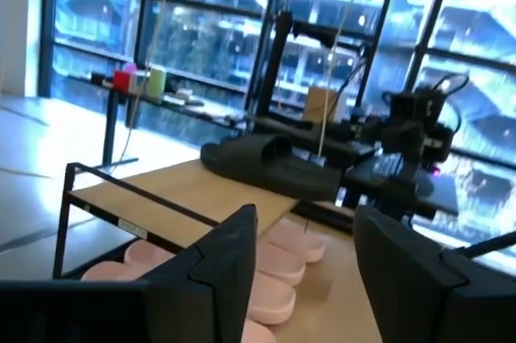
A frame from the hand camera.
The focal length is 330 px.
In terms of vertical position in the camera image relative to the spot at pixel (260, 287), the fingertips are further up.
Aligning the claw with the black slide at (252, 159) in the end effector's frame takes 4 cm to the left and 11 cm down.
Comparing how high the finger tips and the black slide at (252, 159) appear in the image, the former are lower.
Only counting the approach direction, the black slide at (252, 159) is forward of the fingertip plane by 38 cm.
